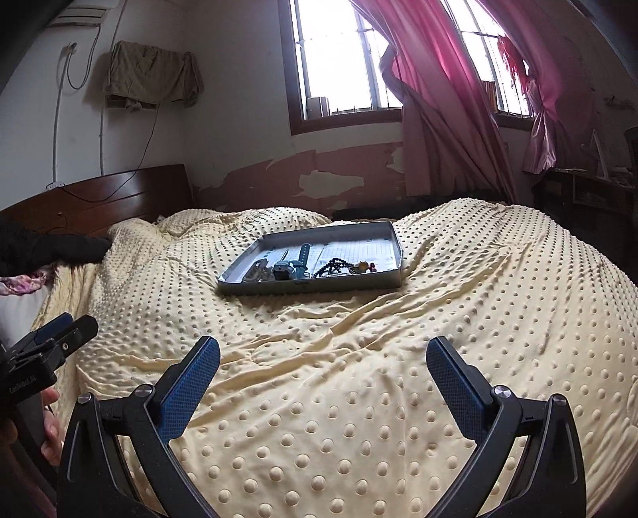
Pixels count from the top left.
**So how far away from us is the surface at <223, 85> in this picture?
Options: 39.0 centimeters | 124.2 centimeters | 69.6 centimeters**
124.2 centimeters

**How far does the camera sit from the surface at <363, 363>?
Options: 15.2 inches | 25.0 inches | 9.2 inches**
9.2 inches

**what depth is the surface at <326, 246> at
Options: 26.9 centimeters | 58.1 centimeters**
58.1 centimeters

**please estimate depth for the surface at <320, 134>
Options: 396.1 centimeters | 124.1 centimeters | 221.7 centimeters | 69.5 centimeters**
124.1 centimeters

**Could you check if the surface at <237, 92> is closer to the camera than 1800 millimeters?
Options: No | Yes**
Yes

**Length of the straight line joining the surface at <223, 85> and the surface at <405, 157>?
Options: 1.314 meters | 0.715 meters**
1.314 meters

